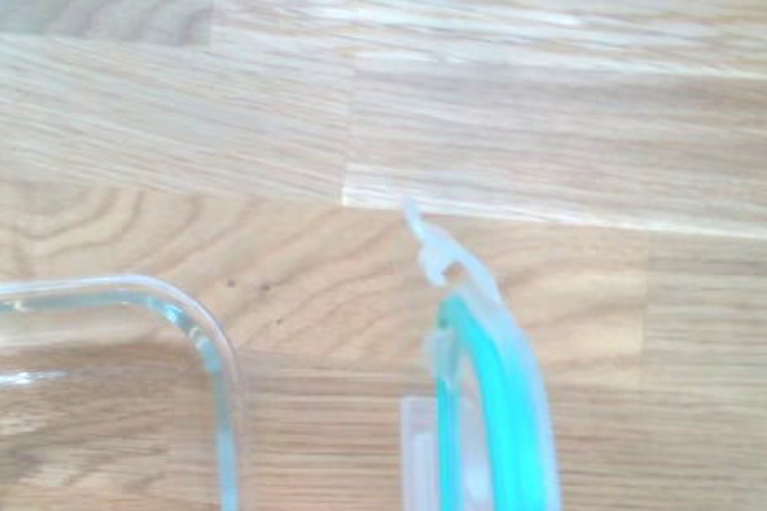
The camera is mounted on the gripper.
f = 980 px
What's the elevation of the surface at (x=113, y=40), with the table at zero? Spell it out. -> Zero inches
